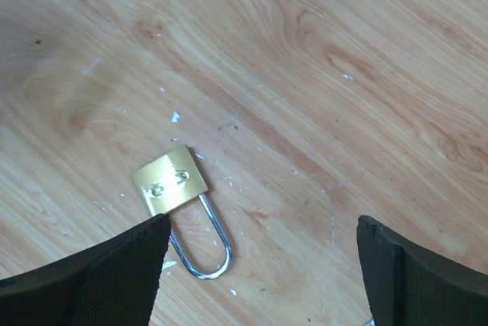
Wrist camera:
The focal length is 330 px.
(1) How far do I need to slide sideways to line up with the brass padlock?
Solution: left by 8.6 cm
